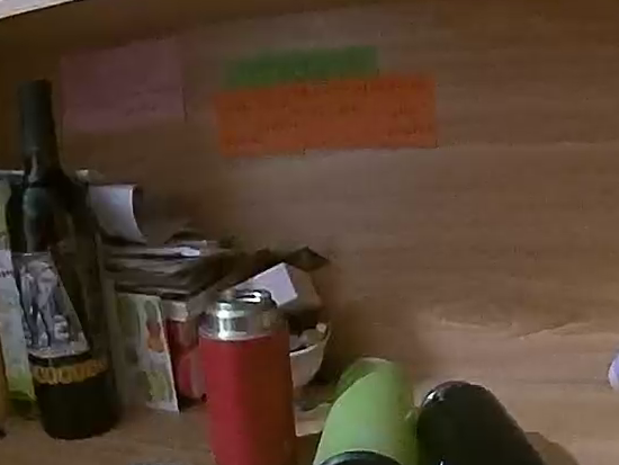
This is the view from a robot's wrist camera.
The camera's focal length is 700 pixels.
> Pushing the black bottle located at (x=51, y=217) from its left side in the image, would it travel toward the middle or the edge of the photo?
The middle.
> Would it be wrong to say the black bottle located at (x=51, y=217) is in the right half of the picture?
Yes.
